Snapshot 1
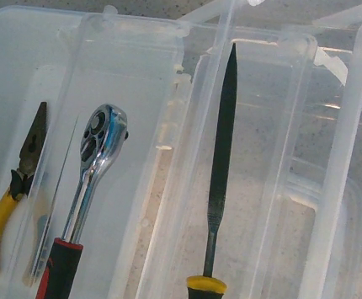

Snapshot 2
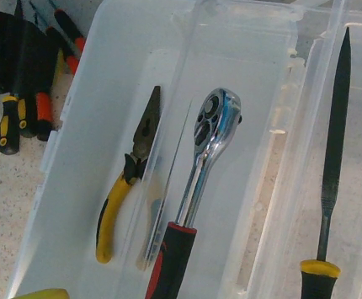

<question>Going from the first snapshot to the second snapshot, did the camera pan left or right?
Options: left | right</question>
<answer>left</answer>
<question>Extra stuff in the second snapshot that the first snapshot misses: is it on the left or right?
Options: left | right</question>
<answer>left</answer>
